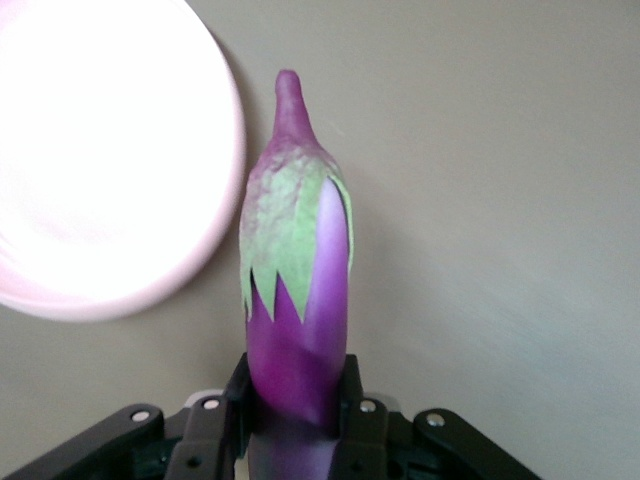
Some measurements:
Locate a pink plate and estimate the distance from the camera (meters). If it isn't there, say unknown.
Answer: [111, 161], 0.227 metres
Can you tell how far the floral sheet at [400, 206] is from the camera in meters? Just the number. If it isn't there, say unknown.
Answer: unknown
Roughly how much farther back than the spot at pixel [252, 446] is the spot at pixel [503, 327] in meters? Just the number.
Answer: 0.107
